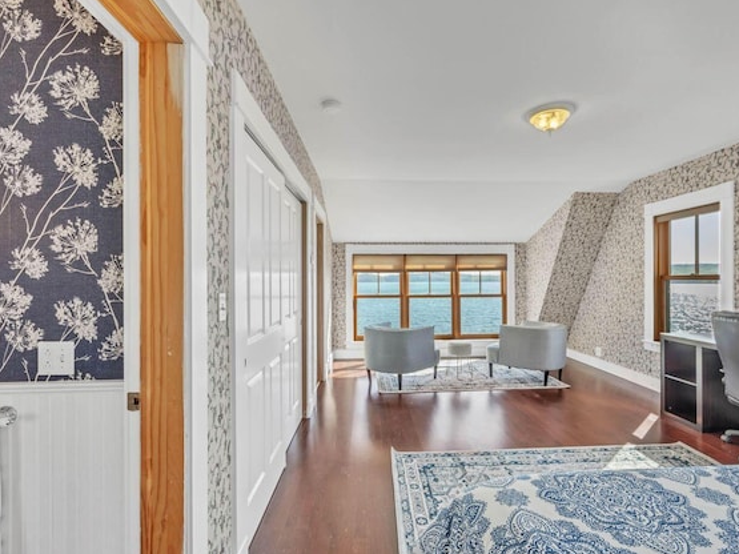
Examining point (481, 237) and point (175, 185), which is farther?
point (481, 237)

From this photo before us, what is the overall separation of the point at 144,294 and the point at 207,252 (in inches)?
9.4

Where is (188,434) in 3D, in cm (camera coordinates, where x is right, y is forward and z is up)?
(-54, 113, -47)

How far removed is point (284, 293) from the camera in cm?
260

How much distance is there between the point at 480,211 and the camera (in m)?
5.35

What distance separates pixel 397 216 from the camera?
5.42 m

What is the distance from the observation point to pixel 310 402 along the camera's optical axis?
11.4 ft

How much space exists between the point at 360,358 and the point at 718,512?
512 centimetres

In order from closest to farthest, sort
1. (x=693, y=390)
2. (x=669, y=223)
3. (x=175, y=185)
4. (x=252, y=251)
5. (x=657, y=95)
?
1. (x=175, y=185)
2. (x=252, y=251)
3. (x=657, y=95)
4. (x=693, y=390)
5. (x=669, y=223)

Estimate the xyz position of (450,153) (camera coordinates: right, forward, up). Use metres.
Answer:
(0.77, 3.49, 1.15)

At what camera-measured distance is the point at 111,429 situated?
4.06ft

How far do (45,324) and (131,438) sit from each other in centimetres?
47

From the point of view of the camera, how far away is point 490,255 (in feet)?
20.6

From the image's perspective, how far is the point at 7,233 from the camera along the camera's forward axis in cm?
123

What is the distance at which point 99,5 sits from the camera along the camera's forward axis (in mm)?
1099

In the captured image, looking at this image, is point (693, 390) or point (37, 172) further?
point (693, 390)

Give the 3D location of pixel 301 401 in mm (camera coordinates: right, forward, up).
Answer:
(-592, 3324, -1098)

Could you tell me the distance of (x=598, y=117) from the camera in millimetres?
2642

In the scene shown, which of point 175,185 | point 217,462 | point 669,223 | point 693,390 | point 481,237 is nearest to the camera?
point 175,185

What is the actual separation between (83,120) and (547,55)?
2.03 metres

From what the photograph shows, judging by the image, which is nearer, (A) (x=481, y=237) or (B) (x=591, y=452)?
(B) (x=591, y=452)

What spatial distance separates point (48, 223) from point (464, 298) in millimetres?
5751

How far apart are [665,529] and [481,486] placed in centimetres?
49
